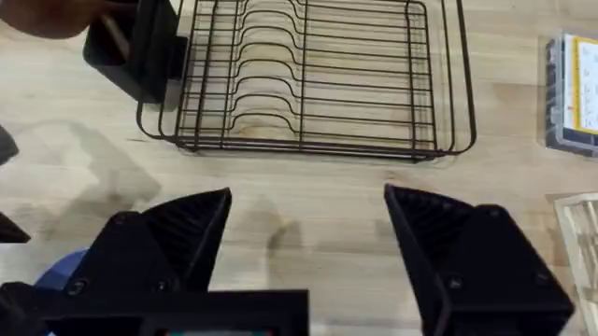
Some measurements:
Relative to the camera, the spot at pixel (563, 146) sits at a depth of 48.7 centimeters.
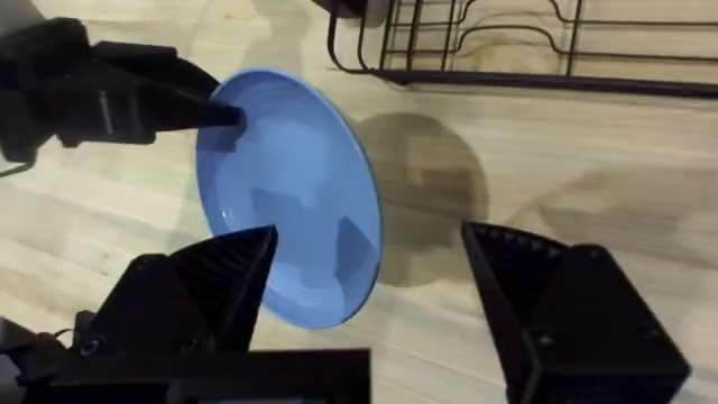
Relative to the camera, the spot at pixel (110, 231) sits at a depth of 59.7 centimeters.
